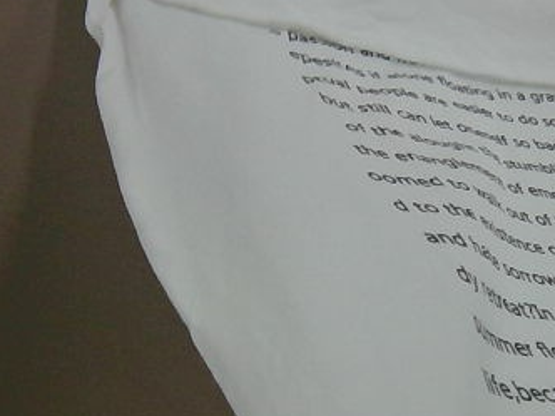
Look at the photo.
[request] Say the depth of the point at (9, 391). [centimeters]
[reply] It's roughly 38.7 centimeters from the lens.
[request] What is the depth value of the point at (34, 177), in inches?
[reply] It's roughly 16.4 inches from the lens.
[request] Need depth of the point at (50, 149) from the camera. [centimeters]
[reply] The depth is 42.0 centimeters.
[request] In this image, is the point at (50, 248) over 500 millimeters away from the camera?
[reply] No.
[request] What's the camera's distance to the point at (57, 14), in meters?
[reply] It's roughly 0.437 meters from the lens.
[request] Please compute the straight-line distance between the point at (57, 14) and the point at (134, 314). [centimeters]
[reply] Just about 16.6 centimeters.
